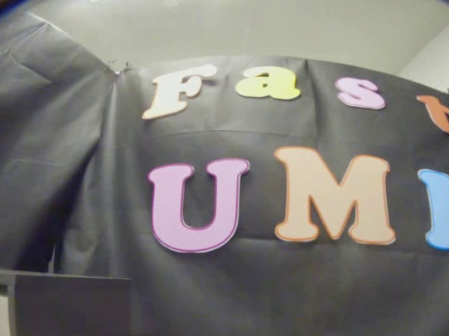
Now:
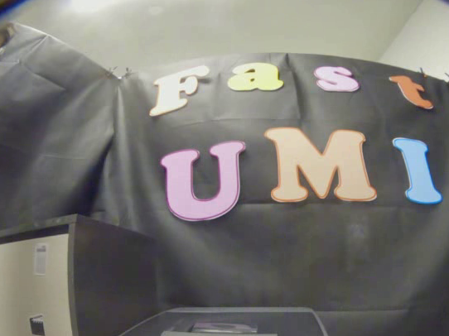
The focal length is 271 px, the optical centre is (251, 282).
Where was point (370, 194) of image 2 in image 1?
[389, 236]
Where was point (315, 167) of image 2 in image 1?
[330, 200]
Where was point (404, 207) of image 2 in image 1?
[423, 253]
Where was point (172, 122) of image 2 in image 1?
[167, 128]
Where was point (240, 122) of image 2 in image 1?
[246, 135]
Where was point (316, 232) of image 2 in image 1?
[323, 277]
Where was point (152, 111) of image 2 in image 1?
[145, 113]
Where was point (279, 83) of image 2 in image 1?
[295, 92]
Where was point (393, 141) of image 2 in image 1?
[419, 172]
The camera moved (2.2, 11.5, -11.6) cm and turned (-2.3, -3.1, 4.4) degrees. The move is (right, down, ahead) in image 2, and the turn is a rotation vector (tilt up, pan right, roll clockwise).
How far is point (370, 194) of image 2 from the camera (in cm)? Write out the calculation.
Same point in image 1: (389, 236)
Lens distortion: too large to triangulate
Estimated depth ≈ 74.0 cm
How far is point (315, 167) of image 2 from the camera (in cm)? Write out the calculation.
Same point in image 1: (330, 200)
Lens distortion: too large to triangulate
Estimated depth ≈ 73.7 cm
